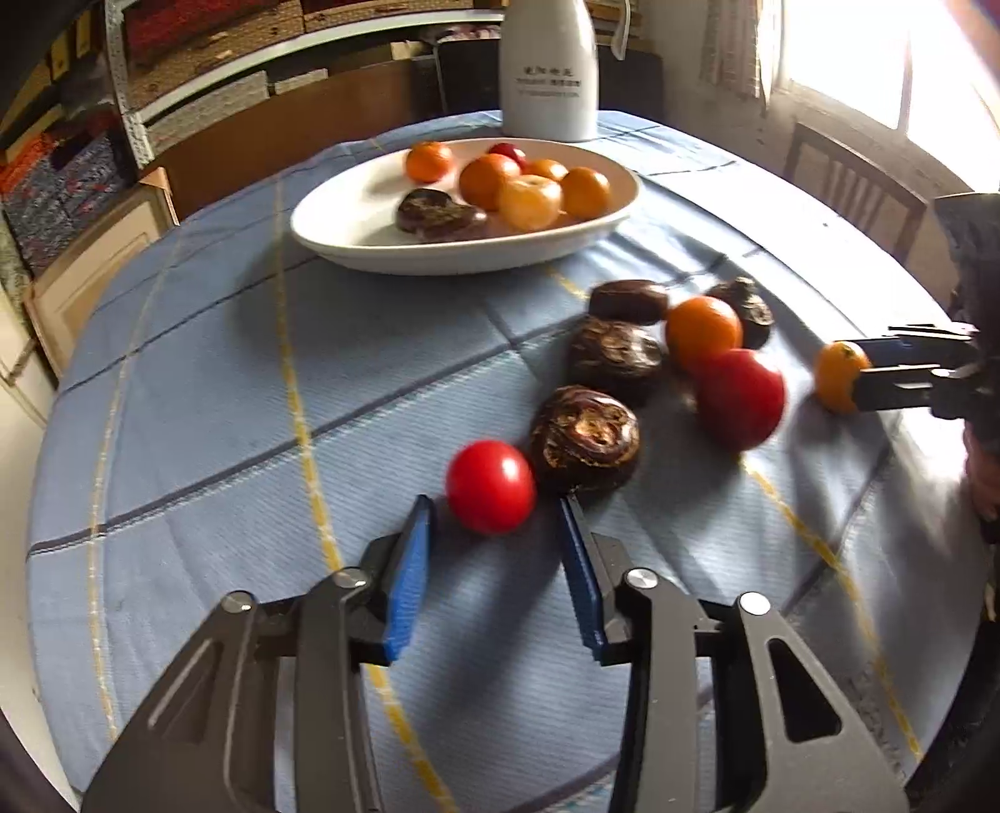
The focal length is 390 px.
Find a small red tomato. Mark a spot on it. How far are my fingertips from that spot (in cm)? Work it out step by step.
Where the fingertips would meet: at (494, 512), depth ≈ 13.1 cm
Small red tomato: at (491, 486), depth ≈ 10.8 cm
Ahead = object depth − fingertip depth = 10.8 − 13.1 = -2.3 cm
Right of the fingertips ≈ -0.1 cm
Down from the fingertips ≈ -1.4 cm
Total distance = √(ahead² + right² + down²) = √((-2.3)² + (-0.1)² + (-1.4)²) = 2.7 cm
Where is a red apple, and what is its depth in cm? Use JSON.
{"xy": [741, 399], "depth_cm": 11.9}
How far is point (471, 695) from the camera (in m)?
0.093
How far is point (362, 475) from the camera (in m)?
0.142
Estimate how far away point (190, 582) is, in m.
0.112
